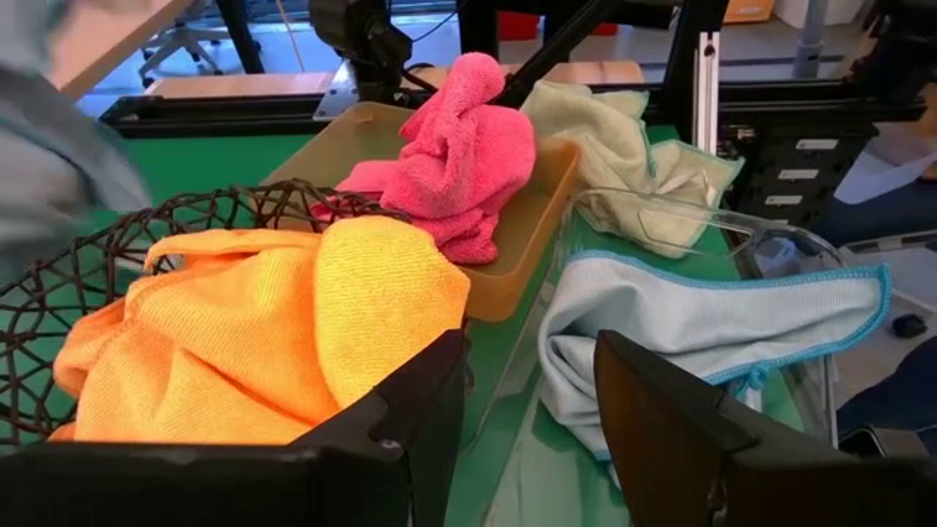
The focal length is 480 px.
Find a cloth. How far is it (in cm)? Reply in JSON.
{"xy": [245, 341], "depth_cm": 24.3}
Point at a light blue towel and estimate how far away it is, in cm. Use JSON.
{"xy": [734, 330], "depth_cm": 28.8}
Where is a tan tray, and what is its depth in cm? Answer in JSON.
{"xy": [359, 138], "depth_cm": 52.0}
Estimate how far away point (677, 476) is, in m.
0.068
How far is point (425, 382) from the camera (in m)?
0.076
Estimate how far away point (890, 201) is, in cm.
84.6
